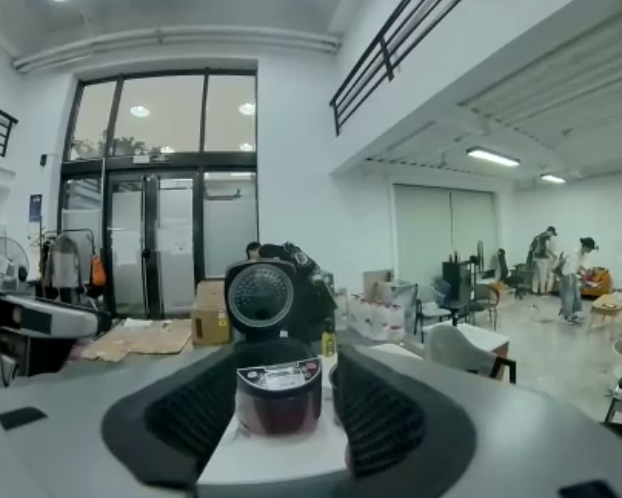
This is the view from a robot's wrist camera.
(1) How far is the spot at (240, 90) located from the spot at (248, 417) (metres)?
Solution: I get 4.459 metres.
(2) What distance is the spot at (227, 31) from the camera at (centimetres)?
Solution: 263.3 centimetres or so.
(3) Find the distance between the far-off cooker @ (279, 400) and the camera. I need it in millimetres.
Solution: Close to 480 millimetres.
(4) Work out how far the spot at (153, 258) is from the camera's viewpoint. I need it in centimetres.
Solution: The spot at (153, 258) sits about 314.3 centimetres away.
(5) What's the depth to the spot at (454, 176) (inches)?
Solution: 173.0 inches, roughly.
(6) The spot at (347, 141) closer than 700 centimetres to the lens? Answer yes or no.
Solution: Yes.
